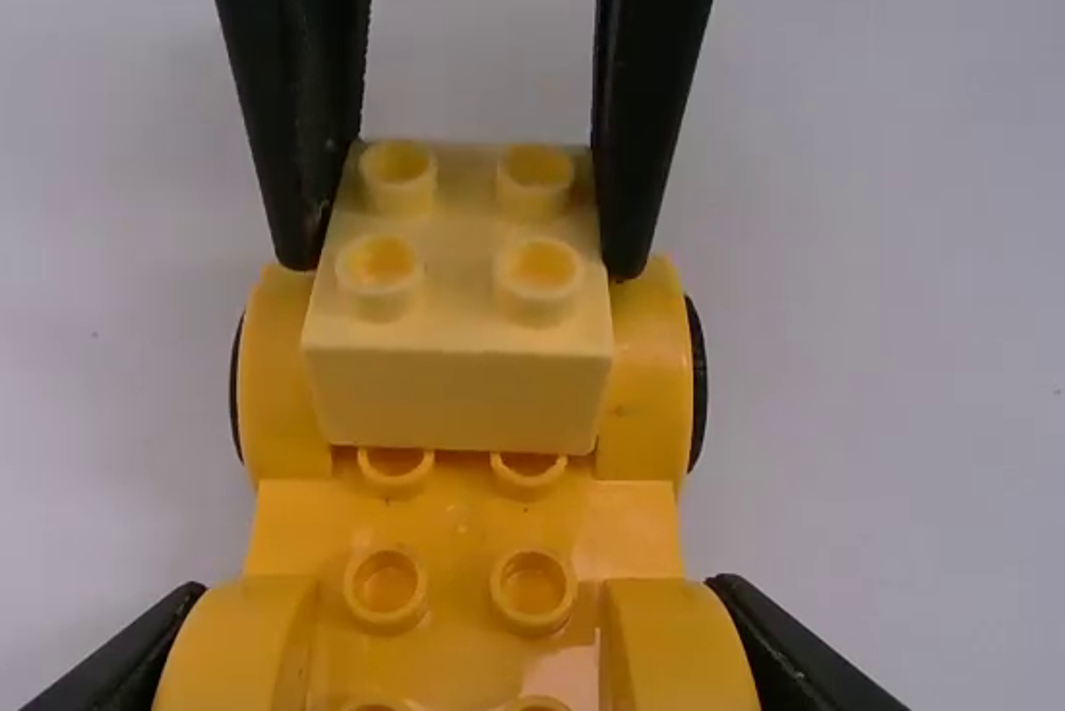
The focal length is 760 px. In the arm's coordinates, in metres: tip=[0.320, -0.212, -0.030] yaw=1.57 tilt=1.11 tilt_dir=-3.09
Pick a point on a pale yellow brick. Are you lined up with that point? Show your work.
Pale yellow brick: at (457, 363)
Going straight down, the gripper lands at: (465, 622)
Gap right in the image ≈ 0.002 m
Gap up in the image ≈ 0.016 m
Image right, in the arm's axes = (cos(yaw), sin(yaw)) = (cos(1.57), sin(1.57)) = (0.001, 1.000)
Image up, in the arm's axes = (-sin(yaw), cos(yaw)) = (-1.000, 0.001)
Move = gap right × image right + gap up × image up = 0.002 × (0.001, 1.000) + 0.016 × (-1.000, 0.001) = (-0.016, 0.002) m
New position = tip + move = (0.320, -0.212) + (-0.016, 0.002) = (0.304, -0.210) m
Length of the move = √((-0.016)² + 0.002²) = 0.016 m
Lined up (within 0.02 m)? 0.016 < 0.02, so yes
